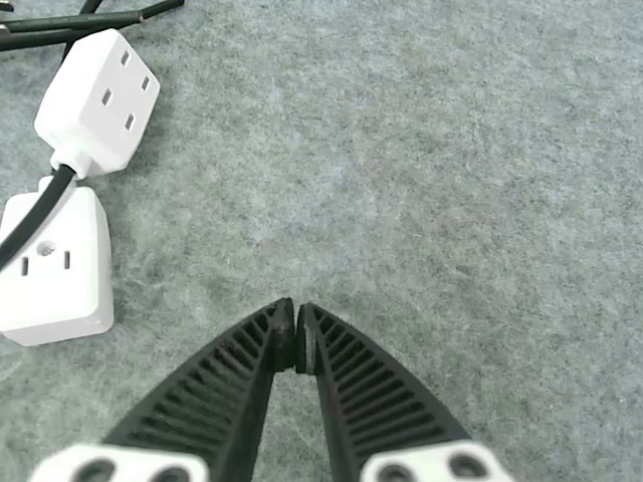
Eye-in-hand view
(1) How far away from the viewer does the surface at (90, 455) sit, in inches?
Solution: 2.8
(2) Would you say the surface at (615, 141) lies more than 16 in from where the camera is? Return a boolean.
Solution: False
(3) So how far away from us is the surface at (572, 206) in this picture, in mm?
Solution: 203
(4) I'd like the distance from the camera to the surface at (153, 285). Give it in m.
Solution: 0.166
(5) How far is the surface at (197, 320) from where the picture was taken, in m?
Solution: 0.163
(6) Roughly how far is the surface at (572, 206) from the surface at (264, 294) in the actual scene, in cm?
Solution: 14.1
